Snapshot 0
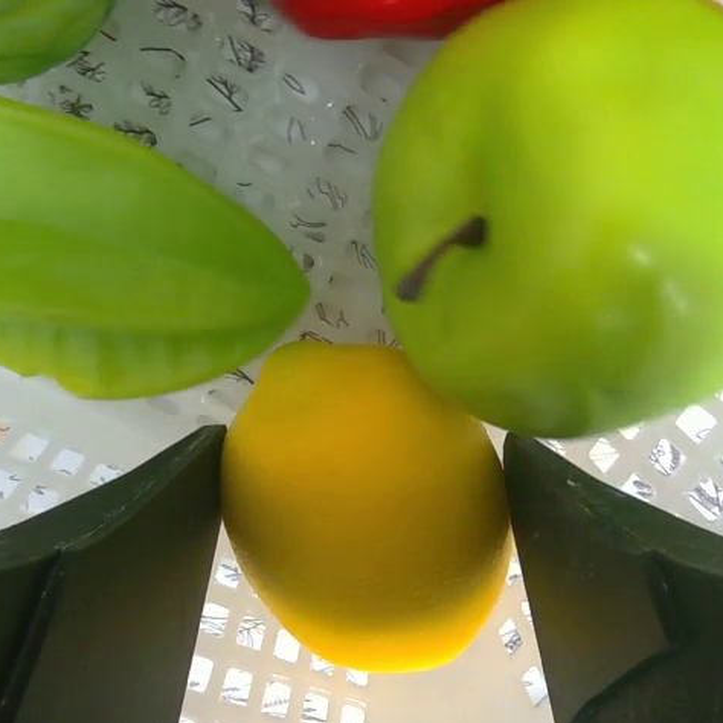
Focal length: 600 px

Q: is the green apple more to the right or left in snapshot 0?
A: right
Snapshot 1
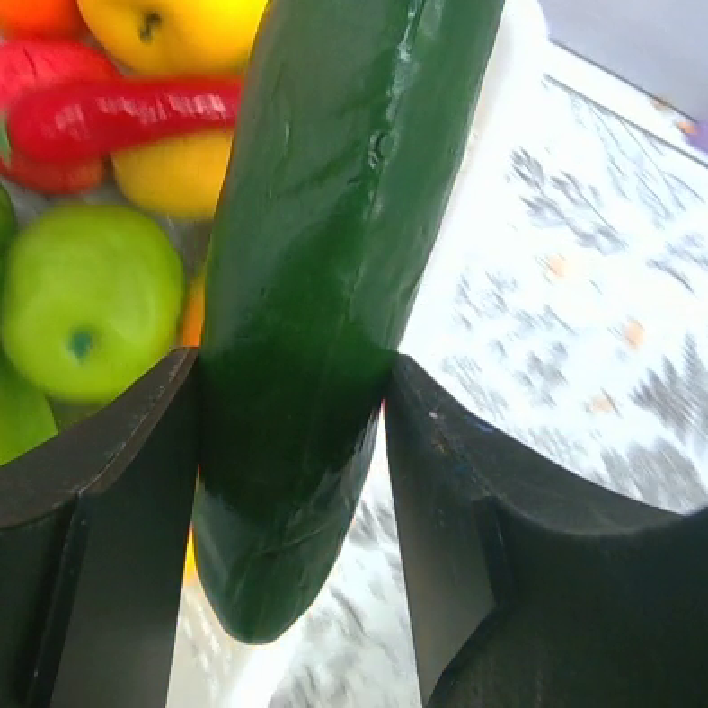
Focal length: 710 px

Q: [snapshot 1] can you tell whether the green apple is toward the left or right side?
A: left
